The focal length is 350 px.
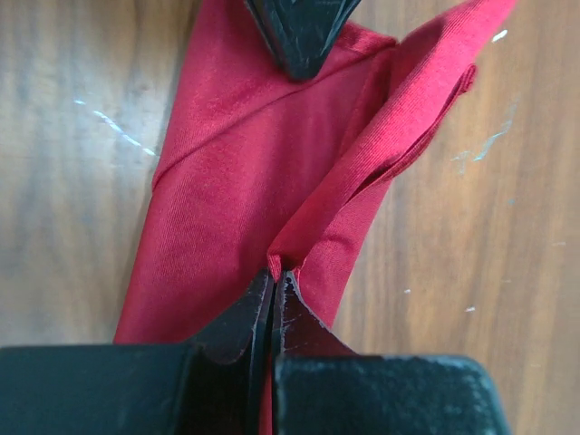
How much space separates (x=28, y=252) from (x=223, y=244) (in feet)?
0.225

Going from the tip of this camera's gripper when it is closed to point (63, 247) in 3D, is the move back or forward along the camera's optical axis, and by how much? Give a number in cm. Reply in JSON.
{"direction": "back", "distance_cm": 2.0}

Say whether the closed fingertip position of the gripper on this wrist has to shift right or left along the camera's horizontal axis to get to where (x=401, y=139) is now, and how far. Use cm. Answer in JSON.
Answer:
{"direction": "right", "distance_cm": 4.6}

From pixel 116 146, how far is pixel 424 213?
0.145 meters

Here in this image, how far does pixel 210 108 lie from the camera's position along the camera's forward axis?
0.134 metres

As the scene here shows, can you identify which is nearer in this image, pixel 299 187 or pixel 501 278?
pixel 299 187

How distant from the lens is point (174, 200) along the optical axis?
0.437ft

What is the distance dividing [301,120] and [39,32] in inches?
3.84

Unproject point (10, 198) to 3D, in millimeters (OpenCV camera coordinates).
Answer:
(-99, -7, 121)

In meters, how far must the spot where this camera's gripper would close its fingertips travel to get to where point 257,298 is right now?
0.041

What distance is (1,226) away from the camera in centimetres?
12.1

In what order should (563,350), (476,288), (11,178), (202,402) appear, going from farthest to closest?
(563,350), (476,288), (11,178), (202,402)

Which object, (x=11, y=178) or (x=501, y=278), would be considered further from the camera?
(x=501, y=278)

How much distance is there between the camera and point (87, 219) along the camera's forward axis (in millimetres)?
130

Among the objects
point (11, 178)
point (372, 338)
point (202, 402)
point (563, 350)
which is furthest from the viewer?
point (563, 350)

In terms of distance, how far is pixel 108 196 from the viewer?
0.432 feet

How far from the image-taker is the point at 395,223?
17.7cm

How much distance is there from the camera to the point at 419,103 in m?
0.123

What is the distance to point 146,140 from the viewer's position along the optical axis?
0.134m

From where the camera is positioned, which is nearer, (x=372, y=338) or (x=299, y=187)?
(x=299, y=187)

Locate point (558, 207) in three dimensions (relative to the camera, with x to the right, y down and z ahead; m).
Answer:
(0.164, -0.008, 0.218)

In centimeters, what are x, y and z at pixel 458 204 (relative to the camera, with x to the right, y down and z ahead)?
(8.8, -0.9, 19.0)

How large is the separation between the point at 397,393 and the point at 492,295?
0.676 feet

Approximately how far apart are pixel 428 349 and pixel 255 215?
124 mm

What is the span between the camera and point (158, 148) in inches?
5.35

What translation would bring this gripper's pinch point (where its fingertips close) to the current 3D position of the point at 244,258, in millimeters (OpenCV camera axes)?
(-13, -9, -3)
